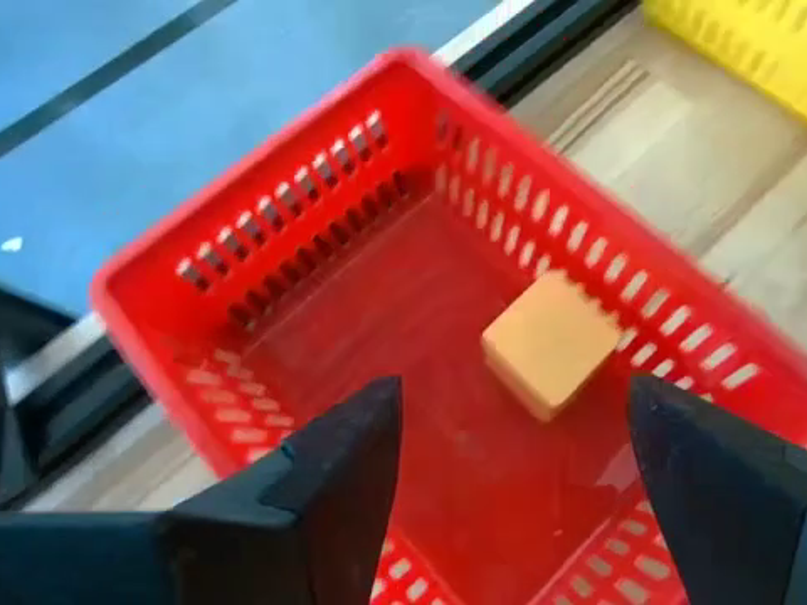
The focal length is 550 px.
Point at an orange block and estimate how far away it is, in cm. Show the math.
Pixel: (552, 343)
Edges: (511, 304), (587, 380)
Apparent size = √((587 - 511)² + (380 - 304)²) = 107 px
True size ≈ 3.0 cm
Distance = focal length × true size / apparent size = 550 × 3.0 / 107 = 15.4 cm
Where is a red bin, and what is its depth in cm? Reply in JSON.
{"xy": [269, 252], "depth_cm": 17.3}
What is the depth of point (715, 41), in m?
0.216
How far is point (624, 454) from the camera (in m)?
0.170
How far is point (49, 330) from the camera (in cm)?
19.9
